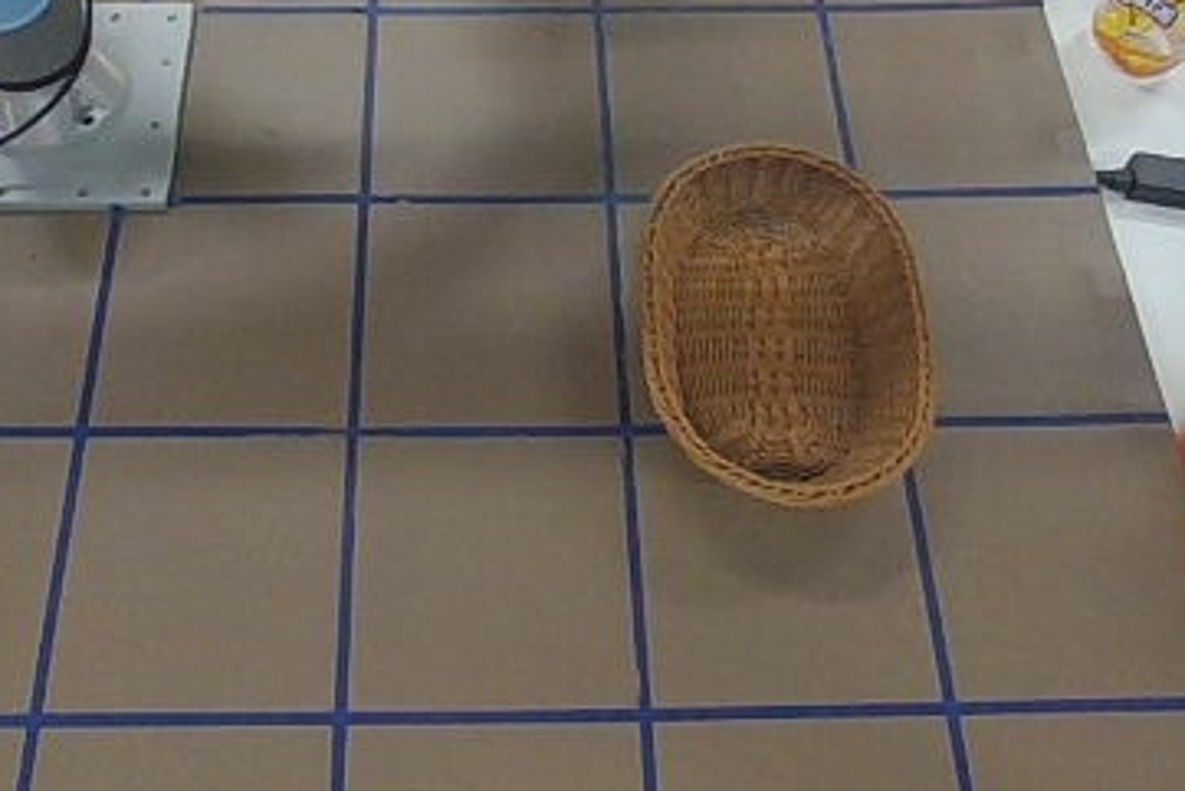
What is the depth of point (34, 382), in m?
1.087
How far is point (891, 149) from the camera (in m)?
1.204
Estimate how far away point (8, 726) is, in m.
0.944
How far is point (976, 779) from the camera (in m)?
0.917
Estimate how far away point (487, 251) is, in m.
1.152
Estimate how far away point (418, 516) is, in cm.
102.5
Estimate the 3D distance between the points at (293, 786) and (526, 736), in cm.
18.1
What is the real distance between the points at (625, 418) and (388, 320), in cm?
23.3
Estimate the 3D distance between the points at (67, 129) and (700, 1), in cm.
66.8
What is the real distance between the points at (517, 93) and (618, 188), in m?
0.153
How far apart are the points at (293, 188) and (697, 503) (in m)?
0.487
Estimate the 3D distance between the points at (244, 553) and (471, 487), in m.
0.197
